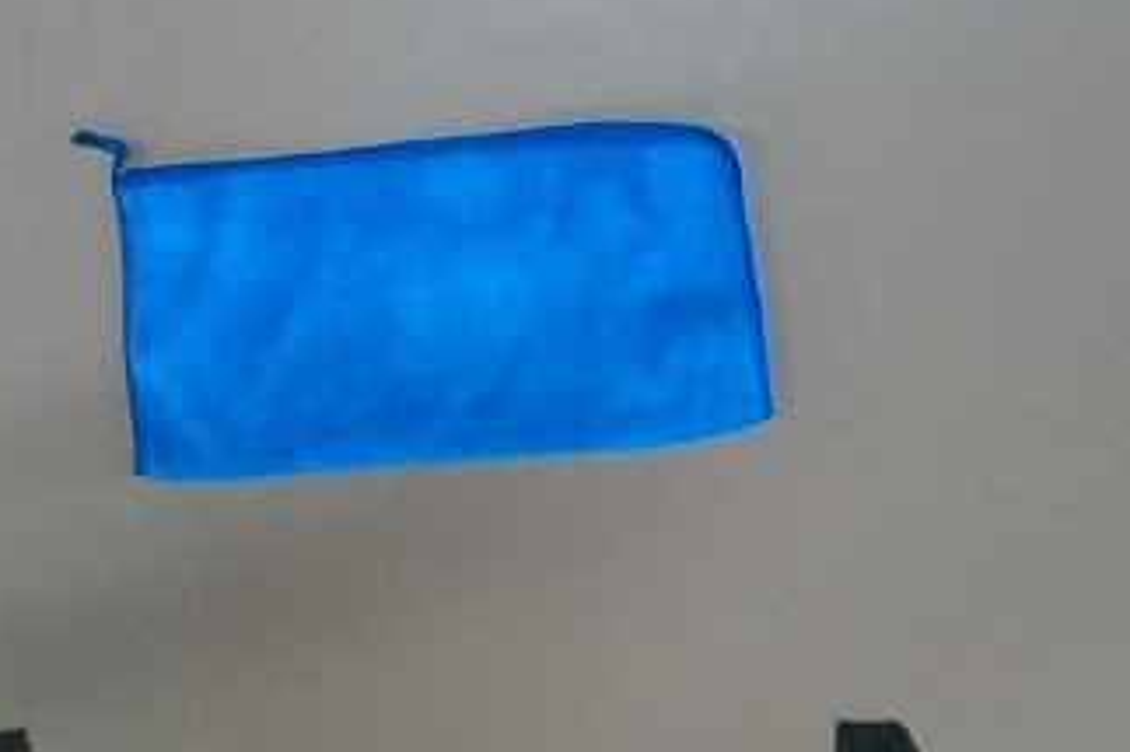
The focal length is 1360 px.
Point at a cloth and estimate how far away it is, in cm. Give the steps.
Location: (530, 288)
Endpoints: (124, 306), (757, 293)
Span in the image = √((757 - 124)² + (306 - 293)²) = 633 px
Physical span ≈ 29.2 cm
Distance from the camera = focal length · physical span / span in the image = 1360 · 29.2 / 633 = 62.7 cm
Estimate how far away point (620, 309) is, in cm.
62.6
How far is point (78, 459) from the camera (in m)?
0.635
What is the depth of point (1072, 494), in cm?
63.5
